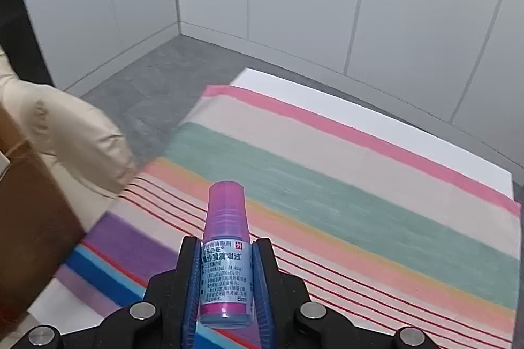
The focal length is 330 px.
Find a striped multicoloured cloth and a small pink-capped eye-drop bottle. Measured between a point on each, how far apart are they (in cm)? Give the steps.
Striped multicoloured cloth: pixel (394, 240), depth ~ 36.2 cm
Small pink-capped eye-drop bottle: pixel (227, 271), depth ~ 10.2 cm
Difference in the image plane ~ 22.1 cm
Depth difference = 36.2 - 10.2 = 26.0 cm
Straight-line distance = sqrt(difference in the image plane**2 + depth difference**2) = sqrt(22.1**2 + 26.0**2) = 34.1 cm
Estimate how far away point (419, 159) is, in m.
0.445
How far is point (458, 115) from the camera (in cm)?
98.3
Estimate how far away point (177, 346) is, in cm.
6.6
